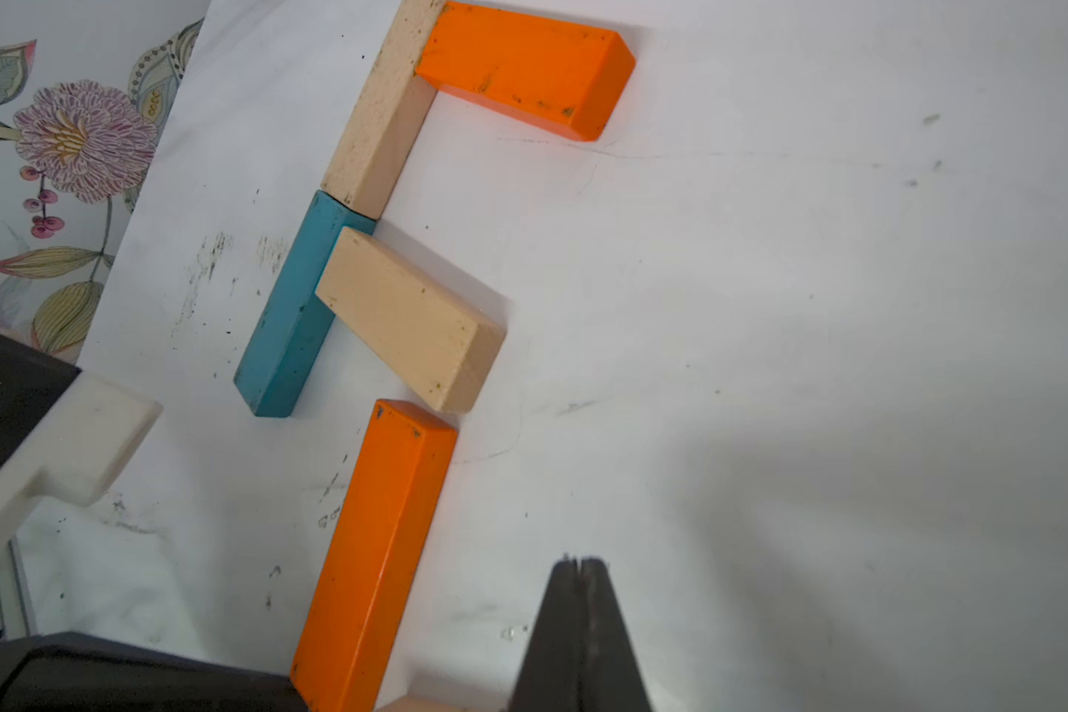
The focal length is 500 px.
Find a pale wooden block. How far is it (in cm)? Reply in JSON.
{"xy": [396, 96], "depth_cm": 19.7}
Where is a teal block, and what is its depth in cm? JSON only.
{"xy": [293, 323], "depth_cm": 20.2}
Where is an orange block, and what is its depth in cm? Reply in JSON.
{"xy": [407, 450], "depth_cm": 15.3}
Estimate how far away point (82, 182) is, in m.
0.404
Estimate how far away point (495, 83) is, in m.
0.167
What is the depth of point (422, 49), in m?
0.194
